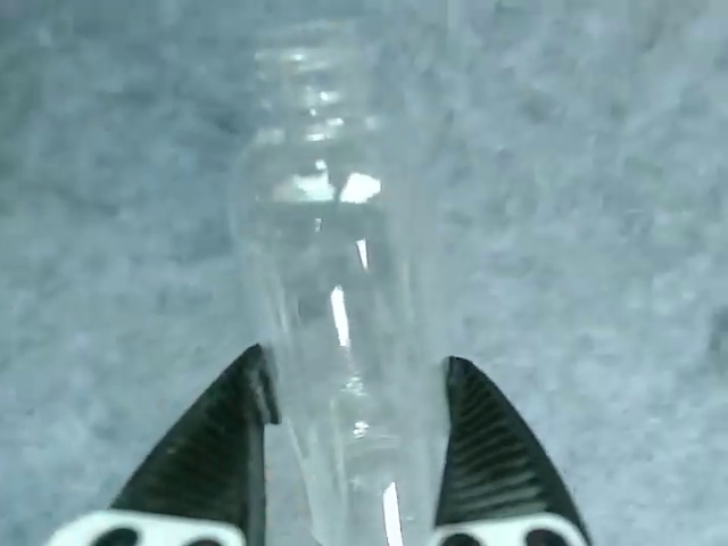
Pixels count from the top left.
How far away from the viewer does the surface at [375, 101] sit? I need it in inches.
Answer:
5.1
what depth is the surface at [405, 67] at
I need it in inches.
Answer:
5.0
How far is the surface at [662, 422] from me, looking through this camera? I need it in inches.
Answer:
6.5
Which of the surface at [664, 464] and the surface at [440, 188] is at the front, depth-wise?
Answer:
surface at [440, 188]
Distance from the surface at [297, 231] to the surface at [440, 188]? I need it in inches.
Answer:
1.6
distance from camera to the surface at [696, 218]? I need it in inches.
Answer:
5.5
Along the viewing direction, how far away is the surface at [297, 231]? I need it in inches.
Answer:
5.4
